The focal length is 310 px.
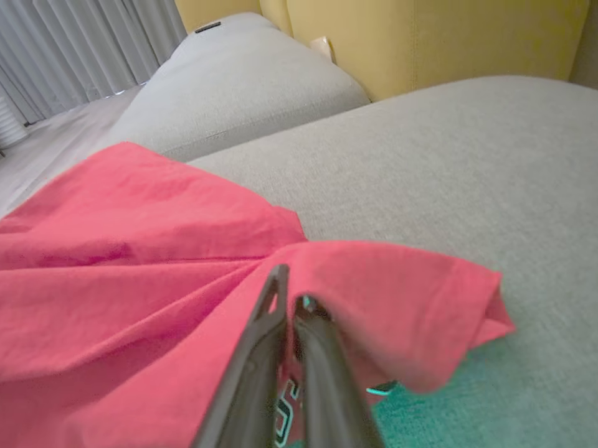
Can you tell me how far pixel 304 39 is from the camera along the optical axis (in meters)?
1.153

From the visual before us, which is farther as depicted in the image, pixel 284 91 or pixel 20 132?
pixel 20 132

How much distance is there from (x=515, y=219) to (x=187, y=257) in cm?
18.1

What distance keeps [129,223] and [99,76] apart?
395.5 centimetres

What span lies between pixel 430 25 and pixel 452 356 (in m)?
0.502

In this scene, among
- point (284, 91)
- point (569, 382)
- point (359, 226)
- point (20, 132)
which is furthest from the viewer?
point (20, 132)

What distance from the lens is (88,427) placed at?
0.329ft

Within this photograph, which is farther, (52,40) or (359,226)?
(52,40)

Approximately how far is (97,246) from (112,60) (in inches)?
153.40

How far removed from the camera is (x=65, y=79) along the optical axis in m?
3.133

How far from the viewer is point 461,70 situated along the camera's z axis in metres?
0.491

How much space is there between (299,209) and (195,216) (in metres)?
0.088

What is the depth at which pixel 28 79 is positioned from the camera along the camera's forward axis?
10.007 feet

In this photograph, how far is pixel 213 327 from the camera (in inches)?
4.27

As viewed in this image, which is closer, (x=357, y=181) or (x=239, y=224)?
(x=239, y=224)

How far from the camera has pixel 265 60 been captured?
783mm

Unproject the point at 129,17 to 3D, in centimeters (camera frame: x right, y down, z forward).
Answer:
(-164.8, -200.7, 300.0)

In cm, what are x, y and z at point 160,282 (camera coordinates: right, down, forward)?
(-6.1, 2.6, 13.1)

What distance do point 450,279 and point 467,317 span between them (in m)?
0.016

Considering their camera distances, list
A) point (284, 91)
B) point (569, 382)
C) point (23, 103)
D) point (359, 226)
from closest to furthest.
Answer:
point (569, 382) → point (359, 226) → point (284, 91) → point (23, 103)

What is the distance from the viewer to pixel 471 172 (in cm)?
22.1

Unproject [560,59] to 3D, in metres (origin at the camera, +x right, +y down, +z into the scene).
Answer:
(0.422, -0.265, 0.510)

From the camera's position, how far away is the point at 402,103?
1.181ft
